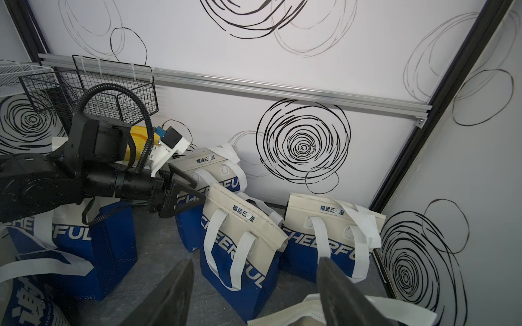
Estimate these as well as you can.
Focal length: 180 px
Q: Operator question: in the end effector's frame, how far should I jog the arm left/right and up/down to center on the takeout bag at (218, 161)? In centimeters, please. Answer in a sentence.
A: Move 10.7 centimetres left and 13.5 centimetres down.
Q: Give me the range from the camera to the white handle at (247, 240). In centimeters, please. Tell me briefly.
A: 32.6 centimetres from the camera.
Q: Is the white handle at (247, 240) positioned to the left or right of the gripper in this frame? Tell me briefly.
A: Left for the white handle at (247, 240).
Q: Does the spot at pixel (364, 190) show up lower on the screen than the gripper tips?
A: No.
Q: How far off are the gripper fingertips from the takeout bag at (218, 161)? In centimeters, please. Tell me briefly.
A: 42.5 centimetres in a straight line.
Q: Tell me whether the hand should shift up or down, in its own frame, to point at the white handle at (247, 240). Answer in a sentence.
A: It's down.
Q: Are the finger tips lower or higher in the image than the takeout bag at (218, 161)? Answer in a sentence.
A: The finger tips are lower in the image.
